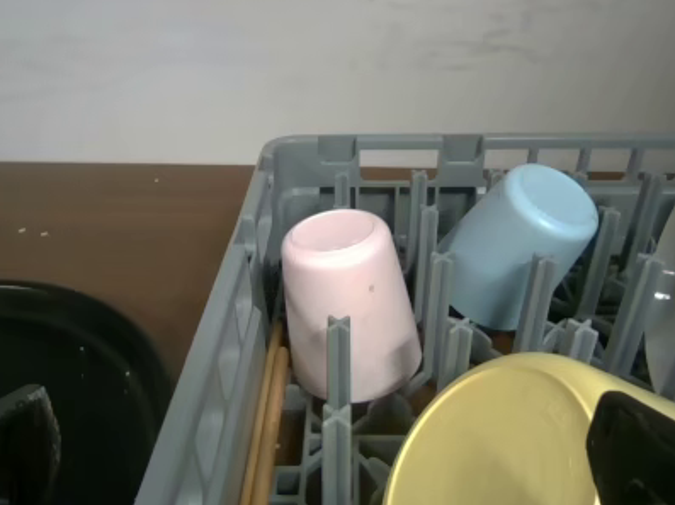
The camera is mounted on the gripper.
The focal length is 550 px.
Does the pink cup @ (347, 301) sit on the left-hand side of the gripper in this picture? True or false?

false

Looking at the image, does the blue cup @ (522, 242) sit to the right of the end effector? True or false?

true

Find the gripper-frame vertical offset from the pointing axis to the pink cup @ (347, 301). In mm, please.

81 mm down

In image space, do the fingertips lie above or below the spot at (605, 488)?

above

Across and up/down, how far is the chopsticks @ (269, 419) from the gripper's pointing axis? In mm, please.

24 mm left, 143 mm down

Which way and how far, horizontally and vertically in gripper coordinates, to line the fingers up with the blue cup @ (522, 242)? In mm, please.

113 mm right, 68 mm down

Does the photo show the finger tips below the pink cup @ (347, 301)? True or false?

true

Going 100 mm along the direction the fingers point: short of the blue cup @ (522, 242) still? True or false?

true

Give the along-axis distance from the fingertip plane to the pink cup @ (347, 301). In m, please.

0.158 m

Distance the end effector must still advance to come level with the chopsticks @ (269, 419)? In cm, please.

14.4 cm

